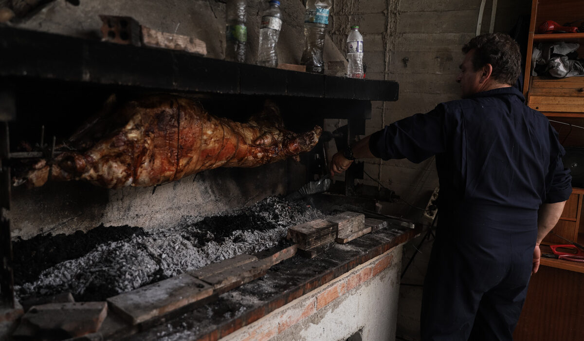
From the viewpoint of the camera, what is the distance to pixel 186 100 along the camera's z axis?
220cm

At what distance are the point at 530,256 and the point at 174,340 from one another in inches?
90.2

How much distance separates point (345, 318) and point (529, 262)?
1.27 m

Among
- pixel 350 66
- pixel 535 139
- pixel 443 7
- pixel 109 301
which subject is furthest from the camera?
pixel 443 7

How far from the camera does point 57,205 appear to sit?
7.04ft

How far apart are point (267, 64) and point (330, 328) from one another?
68.3 inches

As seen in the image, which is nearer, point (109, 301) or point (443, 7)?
point (109, 301)

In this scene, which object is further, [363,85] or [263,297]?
[363,85]

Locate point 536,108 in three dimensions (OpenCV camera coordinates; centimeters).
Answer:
(197, -50, 312)

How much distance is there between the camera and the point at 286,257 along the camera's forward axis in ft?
7.46

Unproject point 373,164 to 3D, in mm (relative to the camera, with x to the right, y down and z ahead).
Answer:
(873, -66, 4180)

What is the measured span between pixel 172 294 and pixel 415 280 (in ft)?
10.1

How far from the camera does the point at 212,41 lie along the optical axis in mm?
2297

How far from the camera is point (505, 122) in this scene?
2.36 meters

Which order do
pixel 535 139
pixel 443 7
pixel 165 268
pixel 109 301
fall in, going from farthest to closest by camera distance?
1. pixel 443 7
2. pixel 535 139
3. pixel 165 268
4. pixel 109 301

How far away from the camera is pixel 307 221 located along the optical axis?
2770 mm

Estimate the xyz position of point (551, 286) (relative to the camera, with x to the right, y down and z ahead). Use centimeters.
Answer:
(220, 98, 329)

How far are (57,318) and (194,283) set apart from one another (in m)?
0.55

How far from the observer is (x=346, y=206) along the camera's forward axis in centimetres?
332

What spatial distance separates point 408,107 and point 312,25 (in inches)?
62.6

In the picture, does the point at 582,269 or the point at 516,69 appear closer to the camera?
the point at 516,69

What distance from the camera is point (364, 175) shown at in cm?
427

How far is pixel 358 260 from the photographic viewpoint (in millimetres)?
2436
